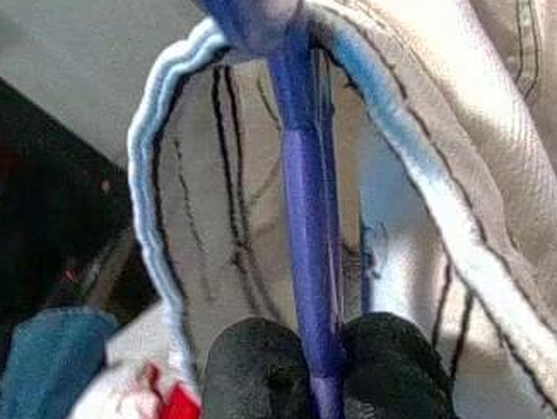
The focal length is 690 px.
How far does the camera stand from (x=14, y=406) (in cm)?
67.6

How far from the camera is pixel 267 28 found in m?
0.073

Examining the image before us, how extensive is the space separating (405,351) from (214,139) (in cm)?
5.4

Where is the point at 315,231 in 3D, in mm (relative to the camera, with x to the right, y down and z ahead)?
(4, 3, 85)

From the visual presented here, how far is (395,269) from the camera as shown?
0.137 metres

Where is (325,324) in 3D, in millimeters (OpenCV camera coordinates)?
(6, 14, 83)

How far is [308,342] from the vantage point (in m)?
0.083

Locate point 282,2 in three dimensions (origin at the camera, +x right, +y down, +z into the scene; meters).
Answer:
(0.000, -0.021, 0.073)

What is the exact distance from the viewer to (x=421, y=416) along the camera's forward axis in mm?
69

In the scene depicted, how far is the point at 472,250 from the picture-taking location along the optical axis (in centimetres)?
8.3

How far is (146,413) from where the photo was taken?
61.1 centimetres

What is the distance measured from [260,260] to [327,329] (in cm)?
5.8

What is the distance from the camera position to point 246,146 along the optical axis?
124 millimetres

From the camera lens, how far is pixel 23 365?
27.68 inches
